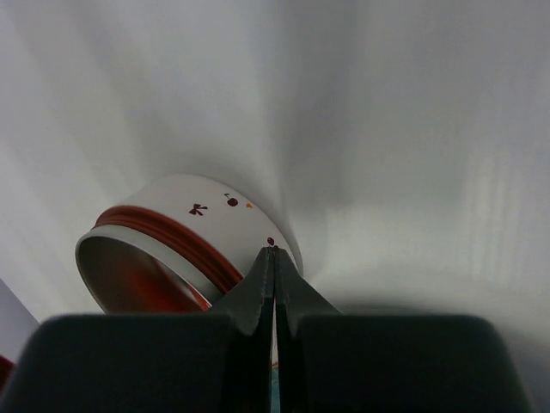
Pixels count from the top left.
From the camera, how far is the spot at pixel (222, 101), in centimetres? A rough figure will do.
~15 centimeters

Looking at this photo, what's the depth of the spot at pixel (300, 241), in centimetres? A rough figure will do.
~17 centimeters

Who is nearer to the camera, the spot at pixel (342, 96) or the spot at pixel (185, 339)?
The spot at pixel (185, 339)

